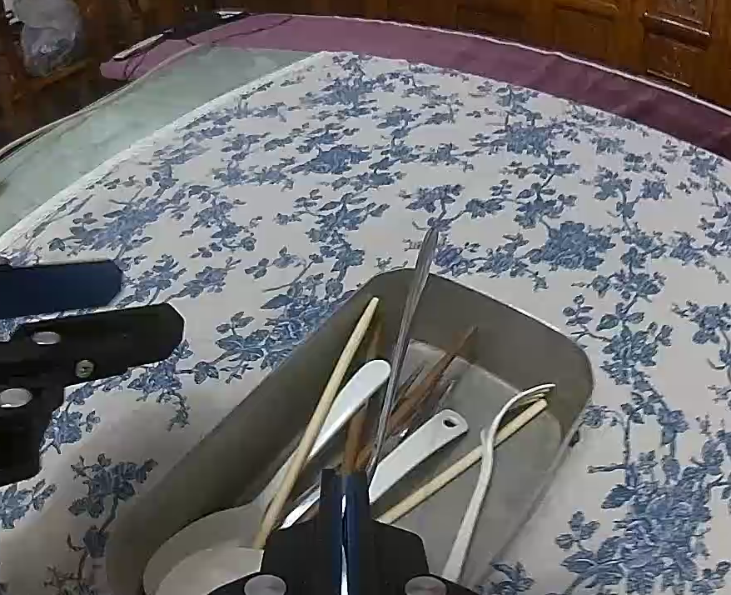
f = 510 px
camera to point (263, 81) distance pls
0.648 meters
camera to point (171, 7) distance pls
1.492 meters
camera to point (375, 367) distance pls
0.247 meters
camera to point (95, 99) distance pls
1.461 meters
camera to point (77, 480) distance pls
0.242 meters
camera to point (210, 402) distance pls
0.277 meters
